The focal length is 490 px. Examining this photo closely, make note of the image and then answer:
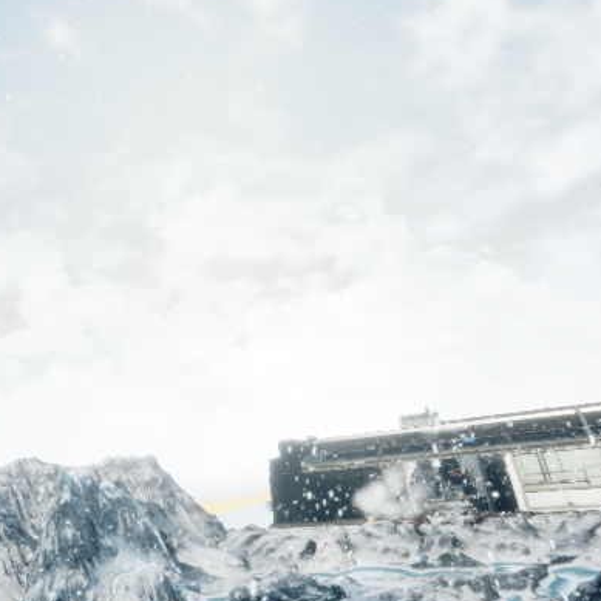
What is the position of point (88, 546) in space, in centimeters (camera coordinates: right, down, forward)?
(-963, 1076, 2244)

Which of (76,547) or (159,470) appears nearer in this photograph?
(76,547)

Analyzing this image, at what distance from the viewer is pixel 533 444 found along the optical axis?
29692 mm

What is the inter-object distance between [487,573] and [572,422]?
45.4ft

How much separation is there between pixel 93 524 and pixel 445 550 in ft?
52.9

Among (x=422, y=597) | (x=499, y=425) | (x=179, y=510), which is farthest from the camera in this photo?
(x=499, y=425)

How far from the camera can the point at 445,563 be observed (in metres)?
23.6

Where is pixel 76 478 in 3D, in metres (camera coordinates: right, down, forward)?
(-11.93, 9.19, 25.80)

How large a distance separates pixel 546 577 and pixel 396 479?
10958 millimetres

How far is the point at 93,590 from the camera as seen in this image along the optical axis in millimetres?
20380

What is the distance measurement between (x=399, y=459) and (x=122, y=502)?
1585cm

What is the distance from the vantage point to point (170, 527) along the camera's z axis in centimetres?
2823

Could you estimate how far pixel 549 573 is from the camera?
21.2 metres

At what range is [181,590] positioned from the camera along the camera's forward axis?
806 inches

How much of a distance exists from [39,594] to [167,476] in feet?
38.3

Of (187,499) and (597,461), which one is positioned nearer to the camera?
(597,461)

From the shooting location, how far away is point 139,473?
30509mm

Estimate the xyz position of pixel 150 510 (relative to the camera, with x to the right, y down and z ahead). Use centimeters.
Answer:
(-875, 1162, 2862)

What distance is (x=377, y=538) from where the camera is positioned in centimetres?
2678

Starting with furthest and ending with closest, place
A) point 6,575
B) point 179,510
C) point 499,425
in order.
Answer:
point 499,425, point 179,510, point 6,575

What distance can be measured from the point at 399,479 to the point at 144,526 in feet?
47.1

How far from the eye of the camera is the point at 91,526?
78.0 feet

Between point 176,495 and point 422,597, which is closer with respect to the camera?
point 422,597
